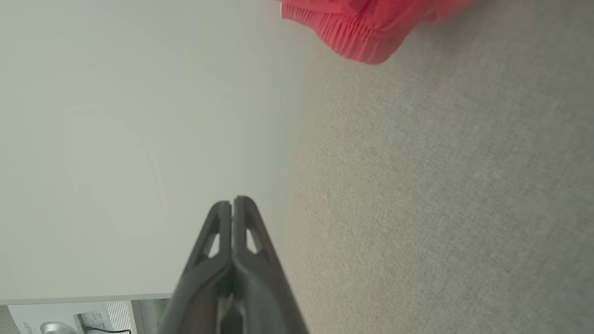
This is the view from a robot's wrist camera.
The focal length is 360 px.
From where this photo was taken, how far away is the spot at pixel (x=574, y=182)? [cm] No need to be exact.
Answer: 15 cm
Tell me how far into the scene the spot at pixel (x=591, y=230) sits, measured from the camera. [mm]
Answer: 144 mm
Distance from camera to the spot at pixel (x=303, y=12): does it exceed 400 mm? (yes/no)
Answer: no
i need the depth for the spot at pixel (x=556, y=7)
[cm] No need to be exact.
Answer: 15 cm
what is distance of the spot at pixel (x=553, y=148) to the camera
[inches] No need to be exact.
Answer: 6 in
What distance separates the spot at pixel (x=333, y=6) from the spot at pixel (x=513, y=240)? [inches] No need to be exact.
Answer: 5 in
